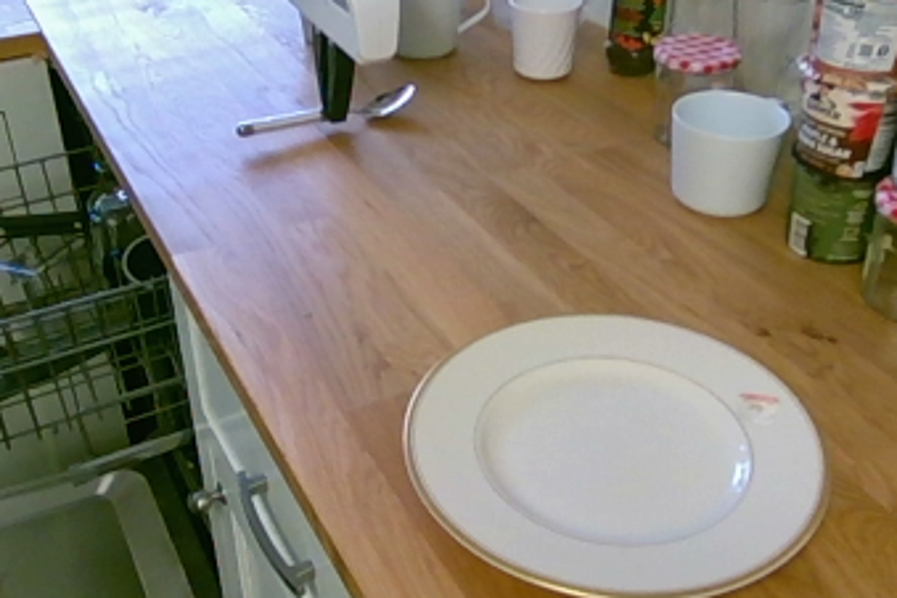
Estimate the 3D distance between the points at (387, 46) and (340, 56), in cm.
8.7
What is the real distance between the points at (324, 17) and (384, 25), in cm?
8.7
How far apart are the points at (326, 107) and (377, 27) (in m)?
0.160
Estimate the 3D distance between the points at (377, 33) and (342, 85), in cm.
11.9
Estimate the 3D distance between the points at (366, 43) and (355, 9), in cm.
3.3
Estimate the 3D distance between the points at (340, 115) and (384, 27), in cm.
15.3
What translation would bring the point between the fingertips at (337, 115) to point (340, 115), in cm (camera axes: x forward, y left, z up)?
-1.2, -0.4, -0.2
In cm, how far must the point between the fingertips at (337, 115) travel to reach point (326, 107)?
1.4
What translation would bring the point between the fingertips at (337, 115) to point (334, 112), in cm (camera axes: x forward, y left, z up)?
-1.7, 0.1, 0.0
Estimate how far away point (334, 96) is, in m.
1.020
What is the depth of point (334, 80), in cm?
100.6
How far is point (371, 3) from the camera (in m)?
0.894
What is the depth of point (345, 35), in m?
0.930
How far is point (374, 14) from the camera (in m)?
0.899
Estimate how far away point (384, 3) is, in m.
0.900
